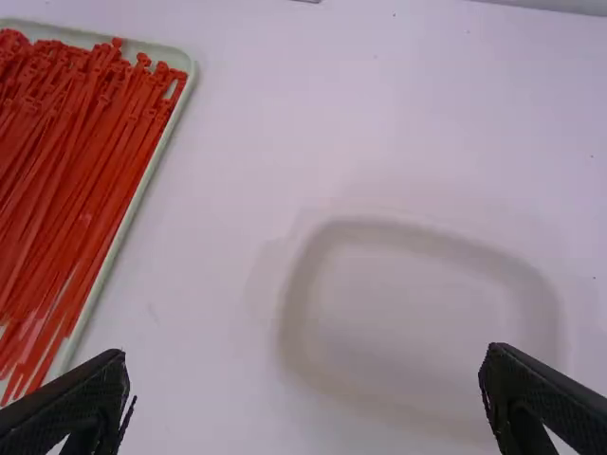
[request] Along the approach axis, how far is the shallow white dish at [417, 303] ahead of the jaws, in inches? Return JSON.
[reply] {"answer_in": 6.5}
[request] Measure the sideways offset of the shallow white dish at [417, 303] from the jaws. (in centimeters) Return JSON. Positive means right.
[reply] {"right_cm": 8.6}
